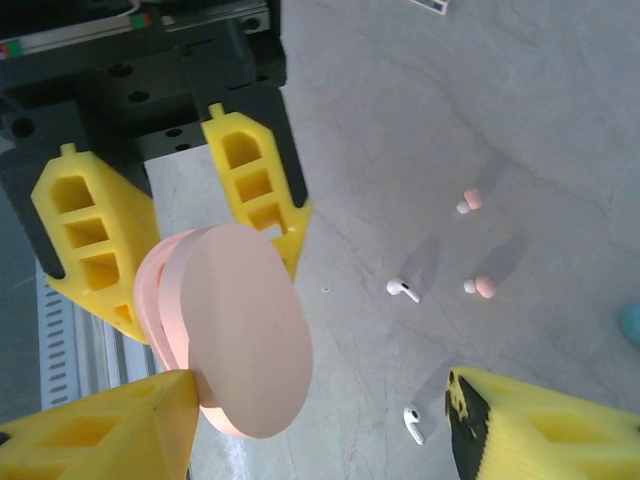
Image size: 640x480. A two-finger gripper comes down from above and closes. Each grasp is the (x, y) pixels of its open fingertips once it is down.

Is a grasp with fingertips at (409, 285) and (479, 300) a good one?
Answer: No

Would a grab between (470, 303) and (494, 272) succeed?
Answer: Yes

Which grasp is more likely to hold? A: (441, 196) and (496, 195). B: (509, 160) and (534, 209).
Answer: A

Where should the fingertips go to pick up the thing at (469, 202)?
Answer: [[451, 193], [488, 212]]

